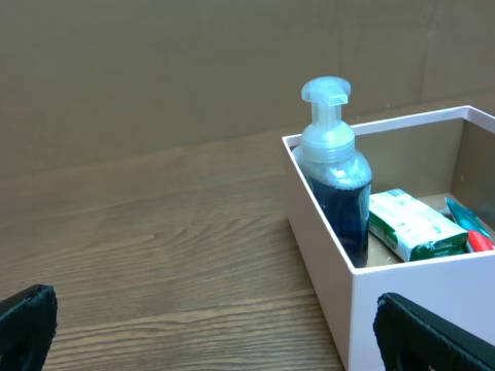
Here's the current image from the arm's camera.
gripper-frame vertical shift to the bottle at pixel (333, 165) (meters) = down by 0.028
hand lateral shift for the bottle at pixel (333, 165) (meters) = right by 0.093
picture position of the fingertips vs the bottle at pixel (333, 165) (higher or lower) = lower
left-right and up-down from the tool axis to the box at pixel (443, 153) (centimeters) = right by 23.8 / down by 4.8
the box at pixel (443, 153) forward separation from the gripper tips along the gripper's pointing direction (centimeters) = 25.6
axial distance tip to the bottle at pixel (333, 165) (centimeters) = 17.2
